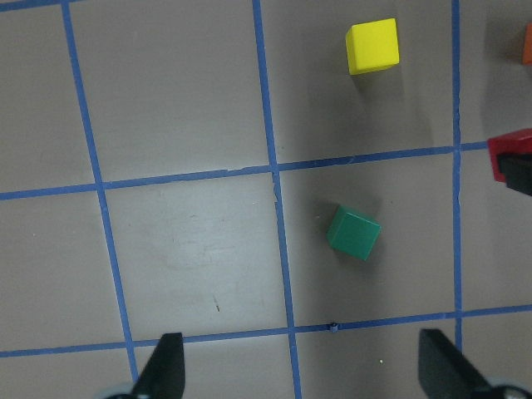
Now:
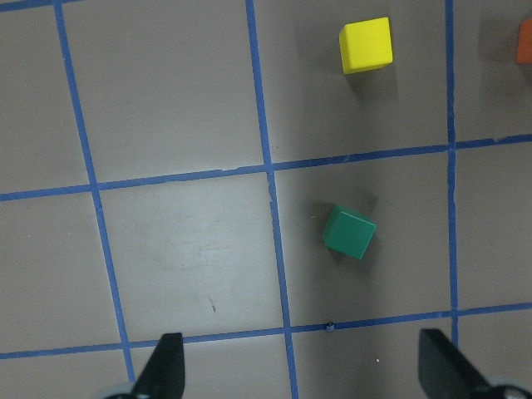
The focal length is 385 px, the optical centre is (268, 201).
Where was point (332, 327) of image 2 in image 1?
[336, 327]
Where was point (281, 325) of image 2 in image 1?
[285, 325]
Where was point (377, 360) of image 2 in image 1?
[381, 361]
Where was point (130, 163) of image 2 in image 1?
[135, 162]
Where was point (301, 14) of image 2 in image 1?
[307, 15]
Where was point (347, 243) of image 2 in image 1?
[352, 244]
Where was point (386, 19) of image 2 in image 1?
[392, 20]
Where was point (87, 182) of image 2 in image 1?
[93, 181]
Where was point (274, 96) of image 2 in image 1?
[280, 97]
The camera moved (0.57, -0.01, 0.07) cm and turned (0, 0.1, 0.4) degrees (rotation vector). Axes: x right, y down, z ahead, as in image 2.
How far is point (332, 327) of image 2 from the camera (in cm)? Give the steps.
Match in image 1: (336, 327)
Lens distortion: small
Without the rotation = (336, 327) rotated by (0, -0.1, -0.4) degrees = (336, 326)
Parallax in x = 336 - 332 = 4 px, too small to triangulate
Depth ≈ 55.4 cm
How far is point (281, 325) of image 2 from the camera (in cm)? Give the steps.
Match in image 1: (285, 325)
Lens distortion: small
Without the rotation = (285, 325) rotated by (0, -0.1, -0.4) degrees = (285, 325)
Parallax in x = 285 - 281 = 4 px, too small to triangulate
Depth ≈ 55.6 cm
